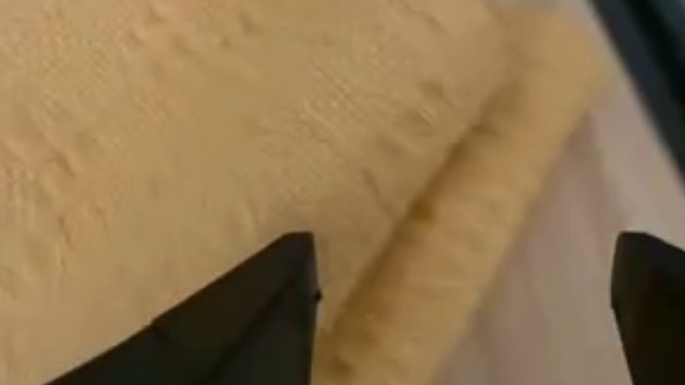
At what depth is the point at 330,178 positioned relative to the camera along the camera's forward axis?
0.139 m

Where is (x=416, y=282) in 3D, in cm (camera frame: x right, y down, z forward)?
(1.4, 1.7, 14.3)

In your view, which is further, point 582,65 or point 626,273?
point 582,65

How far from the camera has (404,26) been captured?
145mm

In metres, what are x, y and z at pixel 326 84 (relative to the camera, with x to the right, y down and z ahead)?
(-0.003, -0.021, 0.143)

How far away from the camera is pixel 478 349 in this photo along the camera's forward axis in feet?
0.473

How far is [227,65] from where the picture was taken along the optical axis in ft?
0.468

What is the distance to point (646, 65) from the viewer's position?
0.157 meters

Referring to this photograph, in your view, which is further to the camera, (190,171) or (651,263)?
(190,171)

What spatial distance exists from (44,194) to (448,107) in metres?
0.076

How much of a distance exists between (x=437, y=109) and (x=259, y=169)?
1.41 inches

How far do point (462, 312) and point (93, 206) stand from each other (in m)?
0.070

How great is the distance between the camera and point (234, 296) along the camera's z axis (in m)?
0.084

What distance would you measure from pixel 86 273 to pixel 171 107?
3.3 cm

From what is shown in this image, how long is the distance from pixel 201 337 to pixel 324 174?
0.225 feet

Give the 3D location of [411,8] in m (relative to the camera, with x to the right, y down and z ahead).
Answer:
(0.014, -0.037, 0.146)

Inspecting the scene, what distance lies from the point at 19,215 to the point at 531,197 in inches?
3.76

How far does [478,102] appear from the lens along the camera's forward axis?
146mm

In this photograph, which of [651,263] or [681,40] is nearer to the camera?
[651,263]

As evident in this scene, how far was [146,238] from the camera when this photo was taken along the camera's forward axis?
0.442ft

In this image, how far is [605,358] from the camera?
0.473 feet
